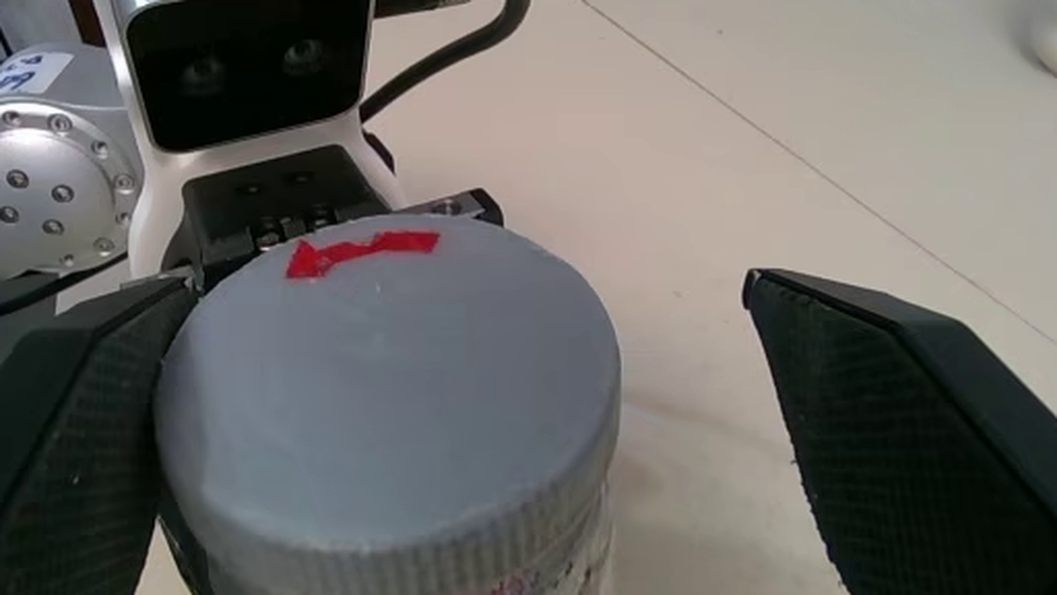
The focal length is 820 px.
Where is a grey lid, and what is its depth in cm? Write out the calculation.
Location: (387, 428)
Edge pixels: (155, 411), (616, 411)
Apparent size = 616 − 155 = 461 px
Physical size ≈ 4.7 cm
Depth = focal length × physical size ÷ apparent size = 820 × 4.7 ÷ 461 = 8.4 cm
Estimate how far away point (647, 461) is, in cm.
29.6
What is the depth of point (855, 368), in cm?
7.9
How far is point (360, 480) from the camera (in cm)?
7.3
